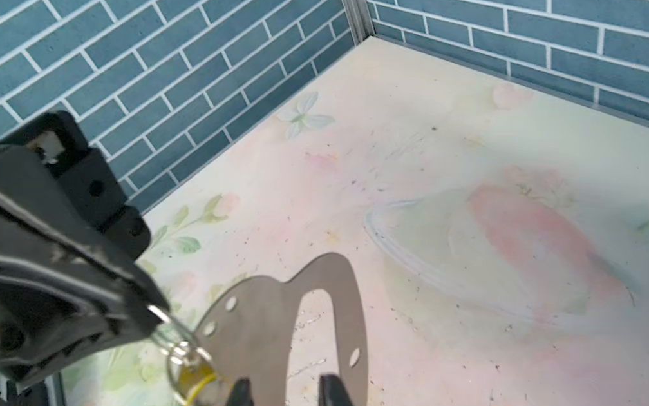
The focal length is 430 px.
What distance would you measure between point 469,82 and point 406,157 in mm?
162

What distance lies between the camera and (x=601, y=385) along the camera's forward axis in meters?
0.396

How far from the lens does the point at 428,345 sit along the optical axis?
452 millimetres

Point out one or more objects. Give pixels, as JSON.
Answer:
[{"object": "keyring", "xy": [200, 399]}]

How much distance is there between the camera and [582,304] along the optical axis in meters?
0.436

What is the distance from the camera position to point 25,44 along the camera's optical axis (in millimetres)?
541

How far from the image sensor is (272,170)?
68.0 centimetres

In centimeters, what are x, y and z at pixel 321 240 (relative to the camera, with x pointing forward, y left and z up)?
(56.8, 0.6, -4.2)

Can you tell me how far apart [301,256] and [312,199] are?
0.088m

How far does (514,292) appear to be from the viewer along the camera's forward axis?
0.458 metres

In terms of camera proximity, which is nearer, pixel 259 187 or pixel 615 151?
pixel 615 151

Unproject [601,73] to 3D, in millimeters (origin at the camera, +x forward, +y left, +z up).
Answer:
(560, -337, 154)

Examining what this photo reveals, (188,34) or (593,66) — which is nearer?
(593,66)

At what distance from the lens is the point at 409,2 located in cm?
73.2

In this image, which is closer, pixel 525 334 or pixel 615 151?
pixel 525 334

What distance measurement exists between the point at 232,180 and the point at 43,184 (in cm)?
57.2

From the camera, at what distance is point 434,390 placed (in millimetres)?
427

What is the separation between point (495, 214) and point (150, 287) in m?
0.470
